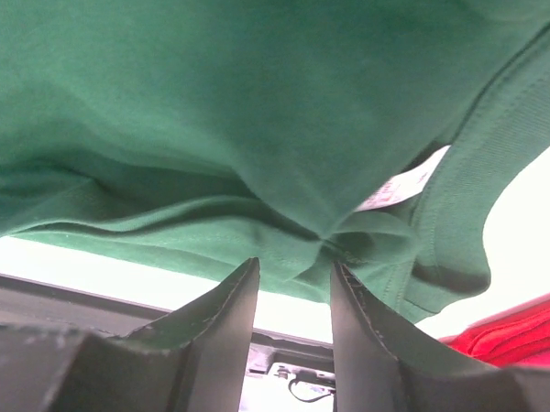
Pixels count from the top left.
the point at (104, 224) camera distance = 0.135 metres
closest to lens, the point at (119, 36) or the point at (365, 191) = The point at (119, 36)
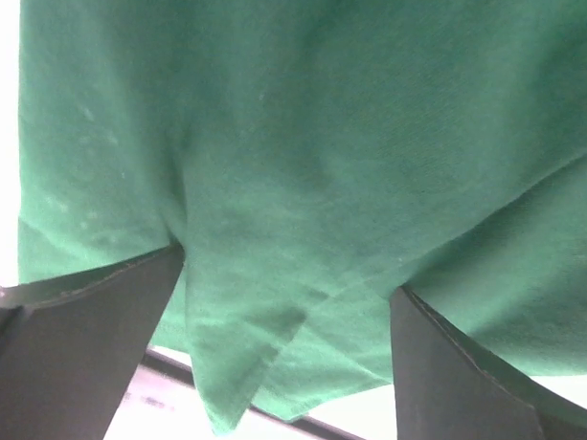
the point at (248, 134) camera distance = 0.098 metres
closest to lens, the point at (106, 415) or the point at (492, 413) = The point at (492, 413)
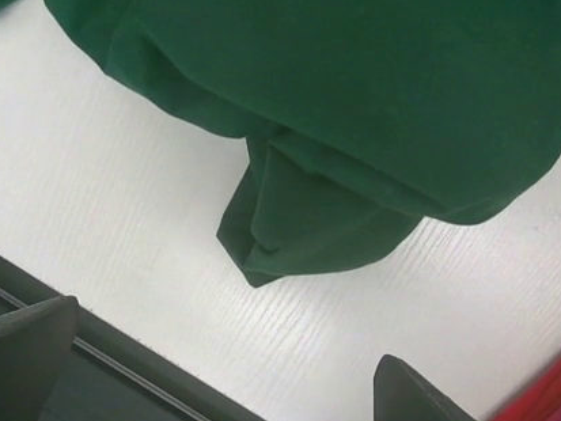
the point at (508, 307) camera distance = 0.382 metres
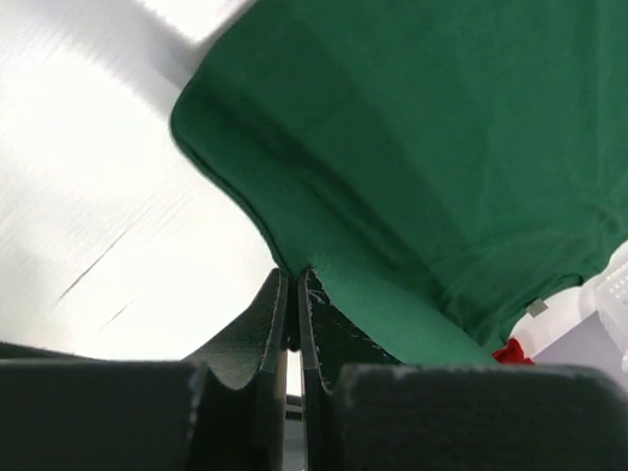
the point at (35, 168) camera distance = 0.203 metres
